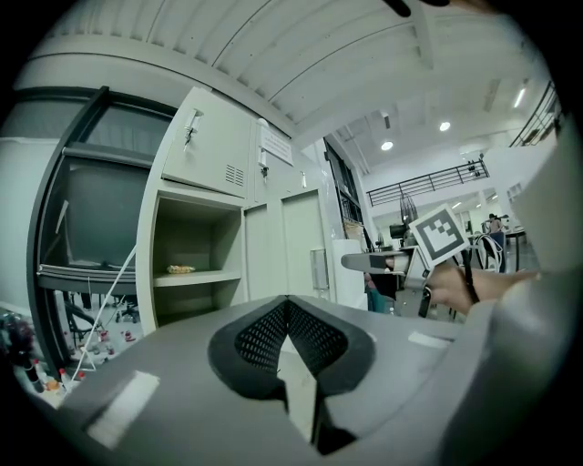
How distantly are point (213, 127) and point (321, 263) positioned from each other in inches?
21.26

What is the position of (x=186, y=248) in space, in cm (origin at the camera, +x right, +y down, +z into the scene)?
(-52.5, 8.4, 59.5)

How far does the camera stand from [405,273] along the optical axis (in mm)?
154

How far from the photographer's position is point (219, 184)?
370 millimetres

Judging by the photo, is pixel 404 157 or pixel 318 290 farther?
pixel 404 157

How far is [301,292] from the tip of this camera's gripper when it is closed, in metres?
0.225

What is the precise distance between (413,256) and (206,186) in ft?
1.526

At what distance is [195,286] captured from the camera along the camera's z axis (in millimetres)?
592

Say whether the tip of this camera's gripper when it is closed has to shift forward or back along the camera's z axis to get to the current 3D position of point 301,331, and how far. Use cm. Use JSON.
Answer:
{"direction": "back", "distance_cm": 2.4}

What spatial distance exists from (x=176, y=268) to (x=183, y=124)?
466mm

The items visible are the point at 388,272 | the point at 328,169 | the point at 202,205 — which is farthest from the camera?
the point at 328,169

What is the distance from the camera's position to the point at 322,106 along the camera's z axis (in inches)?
52.18

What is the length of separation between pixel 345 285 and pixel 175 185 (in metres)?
0.968

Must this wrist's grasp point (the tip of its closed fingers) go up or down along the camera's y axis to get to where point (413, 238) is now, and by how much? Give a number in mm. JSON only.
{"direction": "up", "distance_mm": 46}

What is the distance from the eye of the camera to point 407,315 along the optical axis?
0.489 ft

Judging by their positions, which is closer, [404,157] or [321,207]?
[321,207]

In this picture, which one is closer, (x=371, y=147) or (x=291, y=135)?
(x=291, y=135)

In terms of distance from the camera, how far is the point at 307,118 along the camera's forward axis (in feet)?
4.879

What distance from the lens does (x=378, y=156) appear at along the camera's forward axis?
5.027 metres

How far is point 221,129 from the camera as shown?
1.272ft

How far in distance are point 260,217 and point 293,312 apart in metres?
0.338

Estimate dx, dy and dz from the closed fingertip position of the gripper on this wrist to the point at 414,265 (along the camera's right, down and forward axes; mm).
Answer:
(152, -11, 28)

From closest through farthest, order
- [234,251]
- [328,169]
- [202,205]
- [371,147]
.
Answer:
[202,205], [234,251], [328,169], [371,147]

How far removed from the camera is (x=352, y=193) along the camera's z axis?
15.908 feet

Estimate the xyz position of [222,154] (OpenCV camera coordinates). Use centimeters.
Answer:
(-22.0, -25.5, 38.6)

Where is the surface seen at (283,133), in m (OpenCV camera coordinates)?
(-0.085, -1.292, 1.560)

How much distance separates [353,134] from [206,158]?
5.658 m
